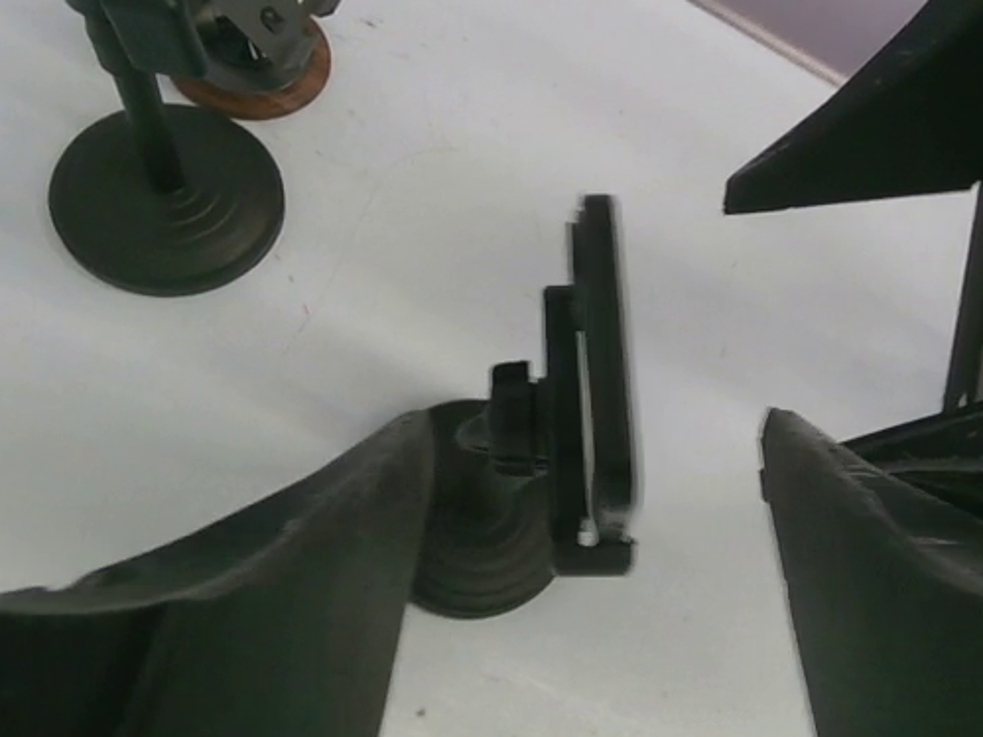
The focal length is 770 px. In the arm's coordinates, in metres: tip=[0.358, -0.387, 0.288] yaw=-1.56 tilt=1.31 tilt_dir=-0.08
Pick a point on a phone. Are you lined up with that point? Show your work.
Phone: at (599, 359)
Where the gripper would land, going straight down: (581, 427)
Offset right in the image ≈ 0.003 m
Offset up in the image ≈ 0.014 m
Image right, in the arm's axes = (cos(yaw), sin(yaw)) = (cos(-1.56), sin(-1.56)) = (0.011, -1.000)
Image up, in the arm's axes = (-sin(yaw), cos(yaw)) = (1.000, 0.011)
Move = offset right * image right + offset up * image up = 0.003 * (0.011, -1.000) + 0.014 * (1.000, 0.011) = (0.014, -0.003) m
Target = tip + move = (0.358, -0.387) + (0.014, -0.003) = (0.372, -0.390) m
Distance to move = sqrt(0.014^2 + (-0.003)^2) = 0.014 m
Lined up (within 0.02 m)? 0.014 < 0.02, so yes
